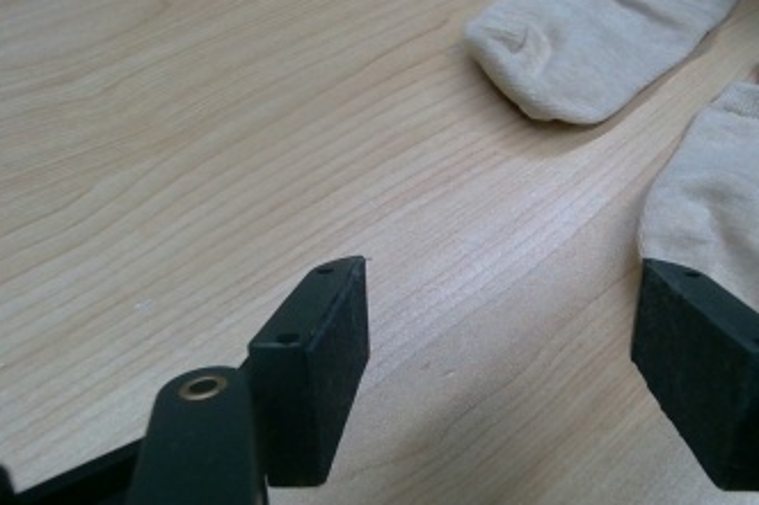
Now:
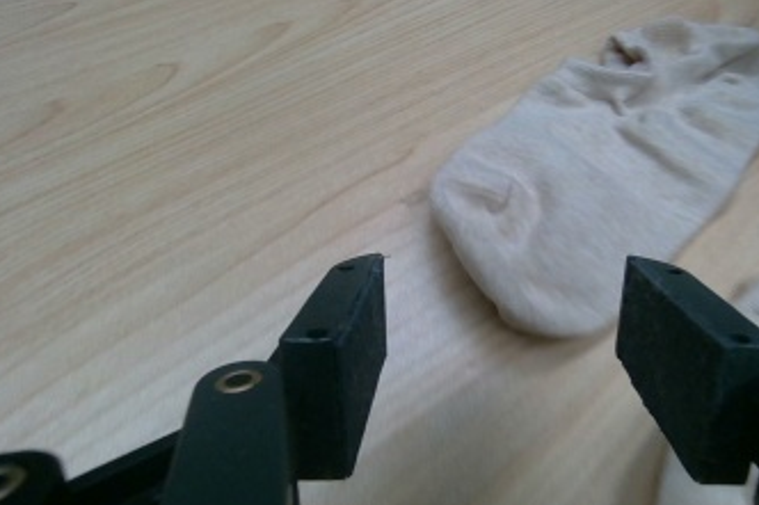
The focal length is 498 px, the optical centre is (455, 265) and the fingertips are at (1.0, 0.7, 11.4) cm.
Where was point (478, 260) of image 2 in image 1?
[505, 75]
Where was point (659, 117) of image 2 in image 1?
out of view
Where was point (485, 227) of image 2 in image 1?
[509, 57]
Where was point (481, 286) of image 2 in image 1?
[507, 94]
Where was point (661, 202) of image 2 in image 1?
[650, 44]
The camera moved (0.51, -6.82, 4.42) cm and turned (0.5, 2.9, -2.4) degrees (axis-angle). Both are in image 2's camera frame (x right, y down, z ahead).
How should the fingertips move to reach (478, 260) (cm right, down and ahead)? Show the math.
Same point in image 1: (505, 75)
Lens distortion: small
With the camera's turn undone = (505, 75) rotated by (-0.5, -2.9, 2.4) degrees = (487, 82)
Shift in y = 82 - 260 = -178 px
Pixels from centre = 82 - 265 = -183 px
Depth = (focal length · move down - pixels from centre · move ahead) / shift = (498 · (-6.82) - (-183) · 4.42) / (-178) = (-3396.36 - (-808.86)) / (-178) = -2587.5 / (-178) = 14.5 cm
Right of the camera = (x - centre x) · depth / focal length = (478 - 455) · 14.5 / 498 = 0.7 cm
Down from the camera = (y - centre y) · depth / focal length = (260 - 265) · 14.5 / 498 = -0.1 cm
From the fingertips = (right, down, depth) - fingertips = (0.7, -0.1, 14.5) - (1.0, 0.7, 11.4) = (-0.3, -0.8, 3.1) cm
Between the fingers? no
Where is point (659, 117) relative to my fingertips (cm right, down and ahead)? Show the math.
Same point in image 1: out of view, so can't triangulate
Depth by eye ≈ 19.9 cm
Right of the camera = (x - centre x) · depth / focal length = (659 - 455) · 19.9 / 498 = 8.2 cm
Down from the camera = (y - centre y) · depth / focal length = (117 - 265) · 19.9 / 498 = -5.9 cm
From the fingertips = (right, down, depth) - fingertips = (8.2, -5.9, 19.9) - (1.0, 0.7, 11.4) = (7.2, -6.6, 8.5) cm
Between the fingers? no
